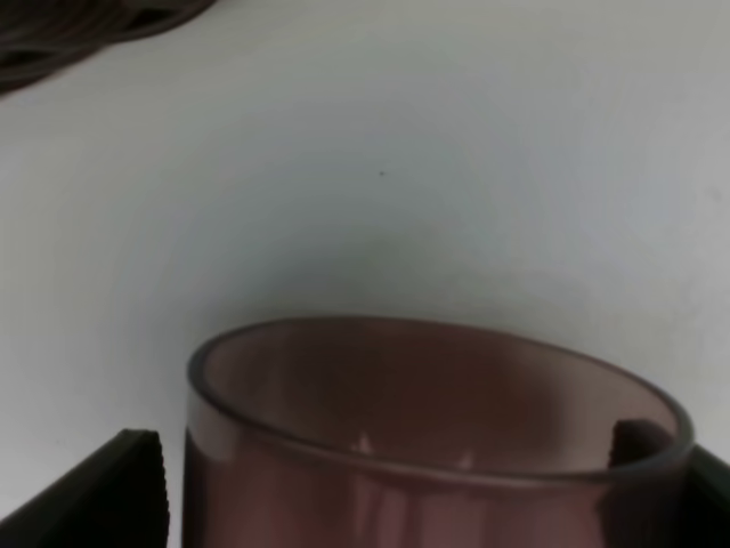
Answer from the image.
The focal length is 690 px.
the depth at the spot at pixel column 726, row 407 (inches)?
Approx. 4.8 in.

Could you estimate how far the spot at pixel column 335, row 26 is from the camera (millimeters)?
Approx. 115 mm.

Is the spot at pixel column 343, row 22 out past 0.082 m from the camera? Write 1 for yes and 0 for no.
1

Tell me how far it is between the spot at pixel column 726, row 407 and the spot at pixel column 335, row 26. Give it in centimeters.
Approx. 9.3 cm.

